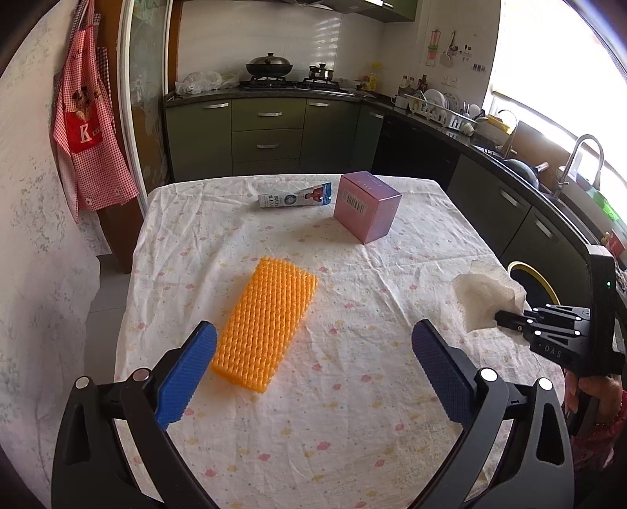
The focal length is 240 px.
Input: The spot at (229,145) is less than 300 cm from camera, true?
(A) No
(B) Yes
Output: B
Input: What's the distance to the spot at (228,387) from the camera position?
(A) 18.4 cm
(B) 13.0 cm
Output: A
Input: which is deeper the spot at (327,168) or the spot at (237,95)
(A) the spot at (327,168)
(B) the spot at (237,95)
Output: A
